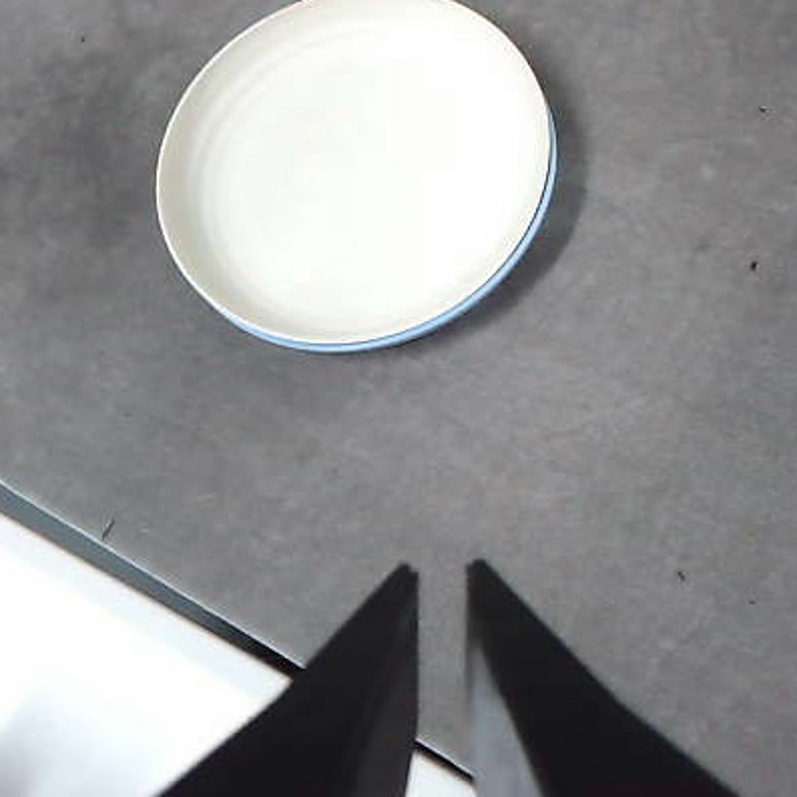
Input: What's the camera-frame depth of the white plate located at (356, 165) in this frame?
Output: about 478 mm
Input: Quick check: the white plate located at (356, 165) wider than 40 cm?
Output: no
